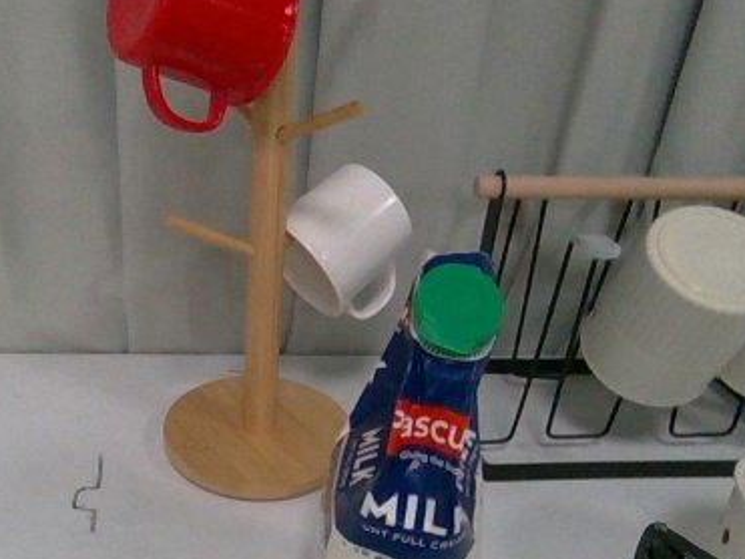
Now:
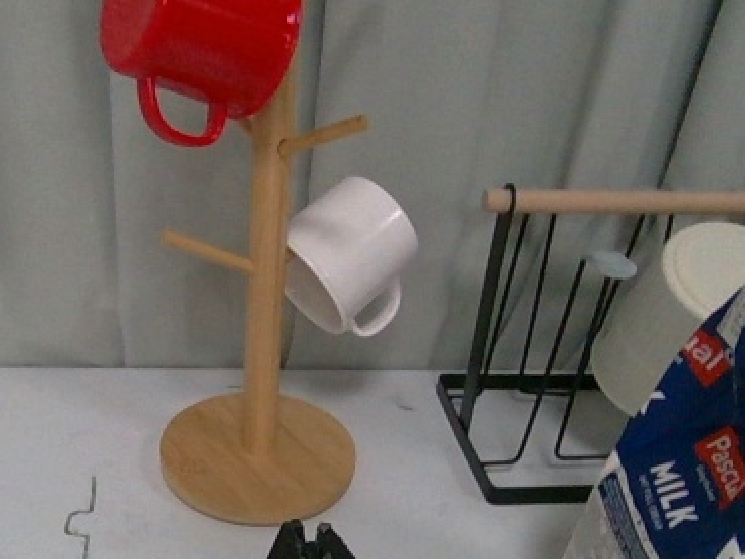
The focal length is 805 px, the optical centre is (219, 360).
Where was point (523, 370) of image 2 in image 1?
[515, 355]
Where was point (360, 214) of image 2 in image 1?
[357, 199]
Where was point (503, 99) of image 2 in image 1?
[494, 89]
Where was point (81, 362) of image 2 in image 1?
[86, 348]
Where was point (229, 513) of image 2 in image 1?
[231, 489]
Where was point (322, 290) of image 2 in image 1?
[320, 273]
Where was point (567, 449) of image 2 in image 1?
[558, 429]
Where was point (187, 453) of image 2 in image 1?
[190, 433]
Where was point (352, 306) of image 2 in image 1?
[349, 289]
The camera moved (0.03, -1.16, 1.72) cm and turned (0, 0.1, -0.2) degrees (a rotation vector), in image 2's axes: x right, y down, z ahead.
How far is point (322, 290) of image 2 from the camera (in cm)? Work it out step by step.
Match in image 1: (320, 273)
Lens distortion: small
Corrected for the turn = (320, 273) rotated by (0, -0.1, 0.2) degrees = (319, 273)
Shift in y = 273 - 290 = -17 px
Pixels from centre = 273 - 360 = -87 px
Depth = (focal length · move down - pixels from centre · move ahead) / shift = (805 · (-1.16) - (-87) · 1.72) / (-17) = (-933.8 - (-149.64)) / (-17) = -784.16 / (-17) = 46.1 cm
